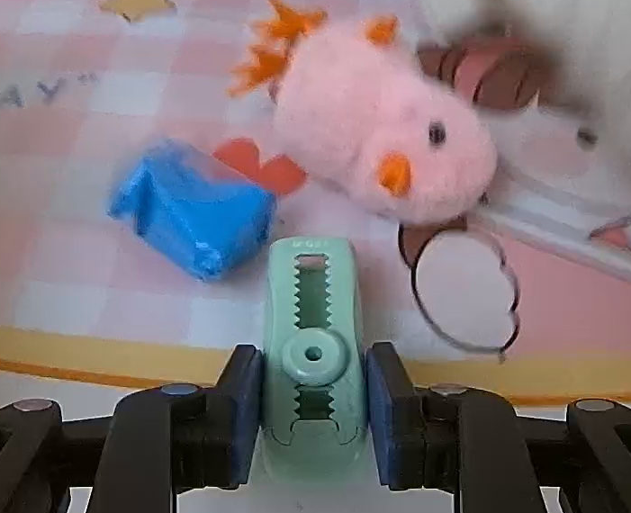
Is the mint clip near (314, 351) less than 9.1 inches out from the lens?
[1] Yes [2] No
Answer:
1
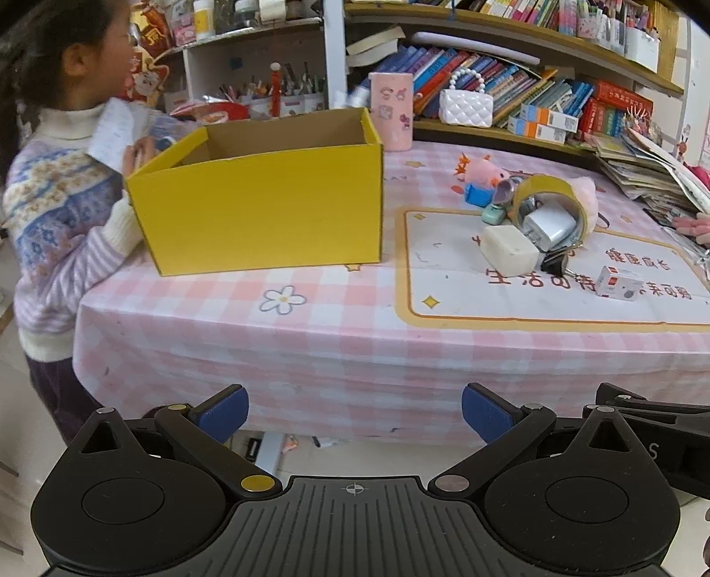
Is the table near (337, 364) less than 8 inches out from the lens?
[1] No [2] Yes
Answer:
1
